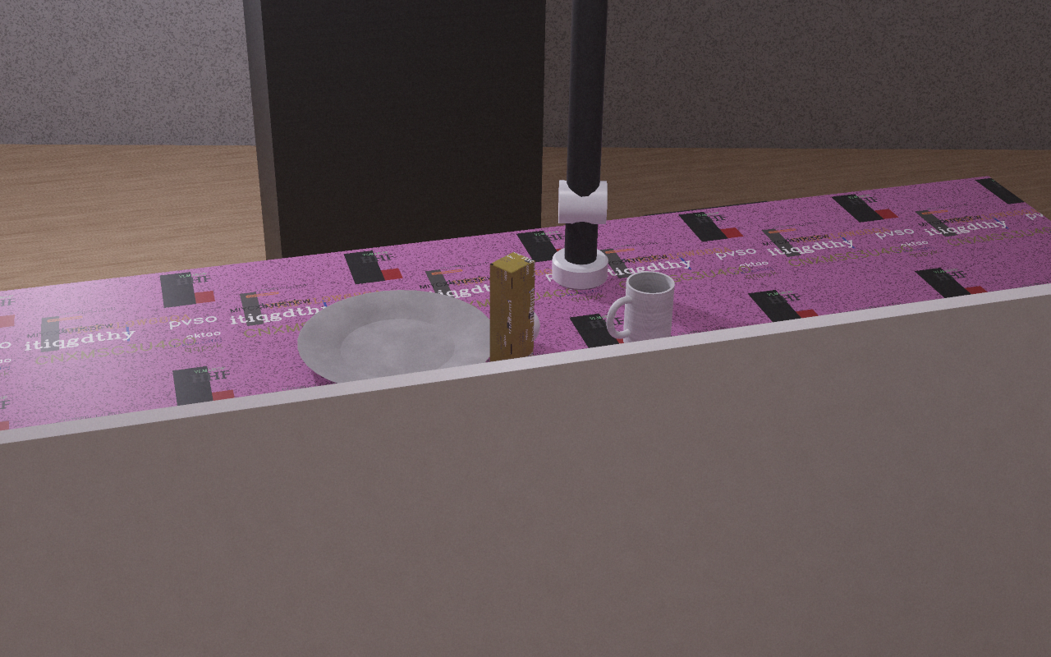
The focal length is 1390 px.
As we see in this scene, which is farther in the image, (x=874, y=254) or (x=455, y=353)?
(x=874, y=254)

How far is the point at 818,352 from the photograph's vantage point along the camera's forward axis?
1.34 metres

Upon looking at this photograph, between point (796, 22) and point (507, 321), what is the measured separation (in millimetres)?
3159

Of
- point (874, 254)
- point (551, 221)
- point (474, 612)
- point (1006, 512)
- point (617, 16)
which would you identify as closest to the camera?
point (474, 612)

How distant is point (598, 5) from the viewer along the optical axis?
1844 millimetres

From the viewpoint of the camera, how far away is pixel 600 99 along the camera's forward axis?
75.47 inches

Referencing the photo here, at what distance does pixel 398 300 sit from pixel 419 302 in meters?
0.03

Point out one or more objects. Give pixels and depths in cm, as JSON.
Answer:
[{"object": "plate", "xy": [393, 335], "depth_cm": 191.2}]

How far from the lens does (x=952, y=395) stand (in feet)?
4.66

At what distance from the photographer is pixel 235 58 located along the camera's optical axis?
4612mm

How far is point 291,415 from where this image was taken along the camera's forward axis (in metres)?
1.21

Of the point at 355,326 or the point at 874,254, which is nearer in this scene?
the point at 355,326

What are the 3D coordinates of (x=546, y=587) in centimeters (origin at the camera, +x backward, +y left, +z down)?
(-139.2, -2.1, 26.0)

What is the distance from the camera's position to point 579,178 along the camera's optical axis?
196.7cm

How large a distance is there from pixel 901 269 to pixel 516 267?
708mm

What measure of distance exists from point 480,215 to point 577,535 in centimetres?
199.7

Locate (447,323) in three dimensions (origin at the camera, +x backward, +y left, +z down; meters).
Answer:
(-1.935, 0.108, -0.006)

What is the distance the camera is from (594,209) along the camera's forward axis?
1981 millimetres
